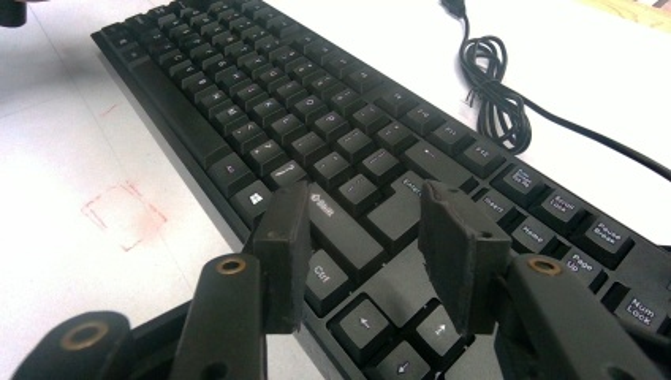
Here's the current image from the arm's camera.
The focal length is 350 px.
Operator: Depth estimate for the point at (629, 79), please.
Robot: about 0.241 meters
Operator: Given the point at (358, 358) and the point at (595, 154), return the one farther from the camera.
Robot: the point at (595, 154)
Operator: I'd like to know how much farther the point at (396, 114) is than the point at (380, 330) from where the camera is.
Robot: about 0.068 meters
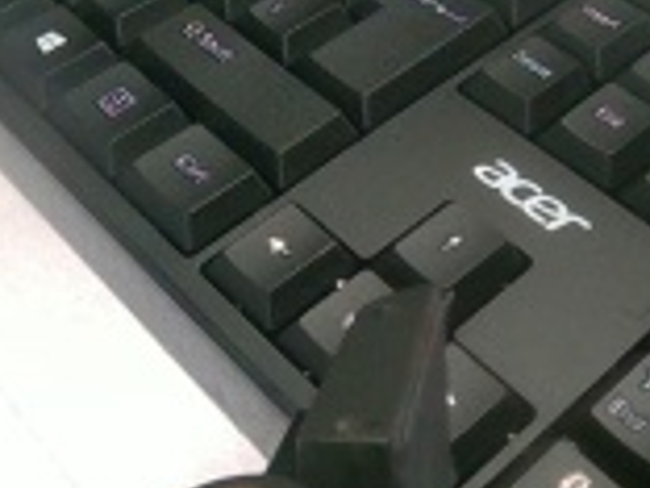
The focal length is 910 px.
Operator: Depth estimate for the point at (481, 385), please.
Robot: about 0.126 meters
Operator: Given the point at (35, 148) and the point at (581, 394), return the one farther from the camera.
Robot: the point at (35, 148)
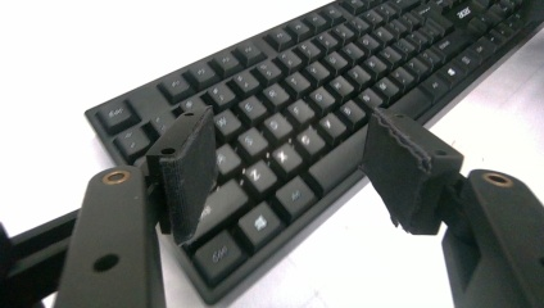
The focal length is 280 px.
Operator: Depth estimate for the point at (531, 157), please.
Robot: about 0.204 meters
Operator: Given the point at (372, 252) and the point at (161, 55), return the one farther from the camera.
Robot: the point at (161, 55)
